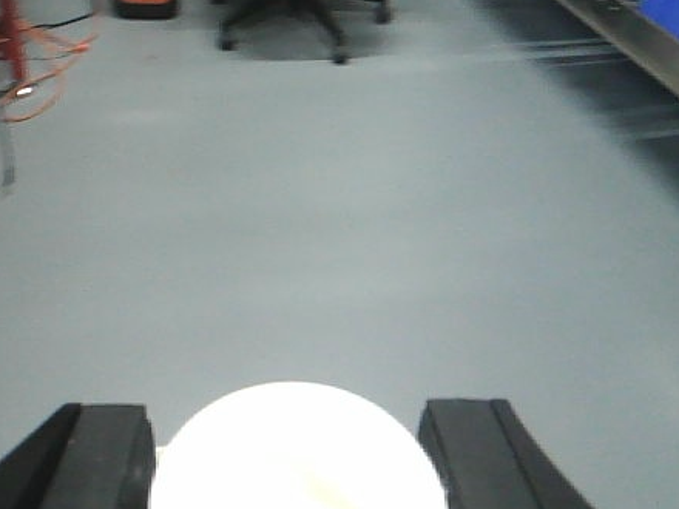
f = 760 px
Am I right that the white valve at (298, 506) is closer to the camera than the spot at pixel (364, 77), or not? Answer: Yes
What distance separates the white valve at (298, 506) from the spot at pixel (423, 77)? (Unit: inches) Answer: 94.8
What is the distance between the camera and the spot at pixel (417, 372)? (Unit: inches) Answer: 59.8
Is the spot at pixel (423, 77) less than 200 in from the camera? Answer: Yes
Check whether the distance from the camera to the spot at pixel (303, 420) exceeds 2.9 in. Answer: Yes
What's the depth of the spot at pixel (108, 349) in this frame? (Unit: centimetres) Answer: 147.2
